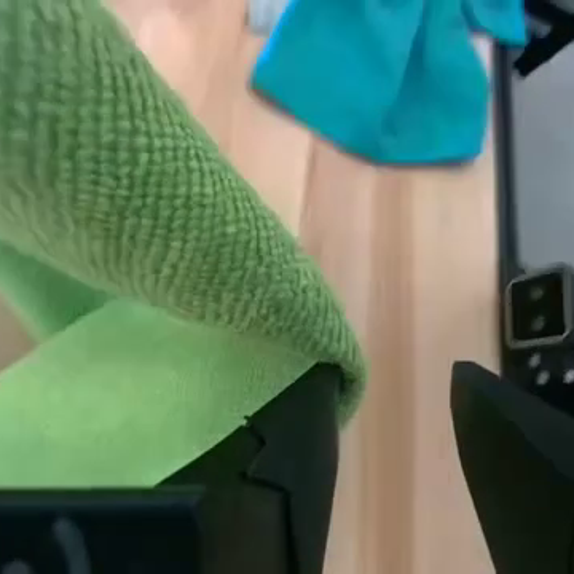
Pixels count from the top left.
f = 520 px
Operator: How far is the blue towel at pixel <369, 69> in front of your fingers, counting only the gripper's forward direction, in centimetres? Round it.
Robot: 25 centimetres
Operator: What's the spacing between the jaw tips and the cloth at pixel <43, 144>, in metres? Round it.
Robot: 0.08 metres
